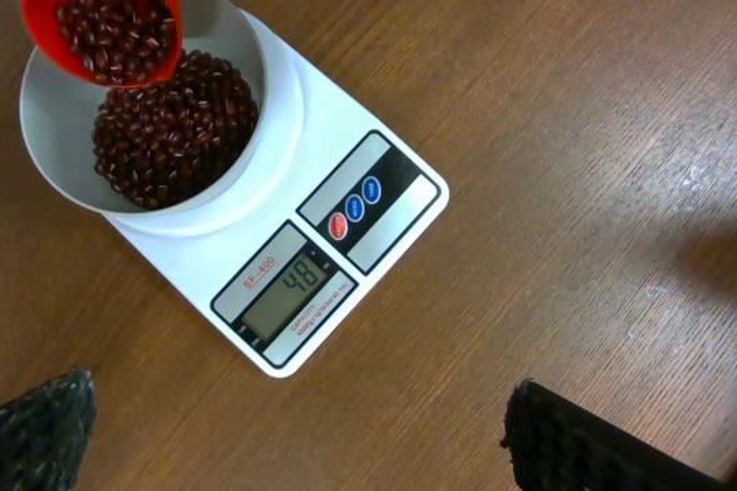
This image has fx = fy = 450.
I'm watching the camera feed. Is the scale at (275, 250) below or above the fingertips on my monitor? above
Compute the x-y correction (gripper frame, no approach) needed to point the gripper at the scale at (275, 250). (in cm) left: 1.8, down: 4.2
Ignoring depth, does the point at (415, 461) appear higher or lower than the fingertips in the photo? lower
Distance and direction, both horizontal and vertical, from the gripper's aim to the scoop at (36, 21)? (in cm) left: 10.3, up: 7.6
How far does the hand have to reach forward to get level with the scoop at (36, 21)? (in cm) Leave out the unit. 11.7
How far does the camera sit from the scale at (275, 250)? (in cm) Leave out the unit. 25.5
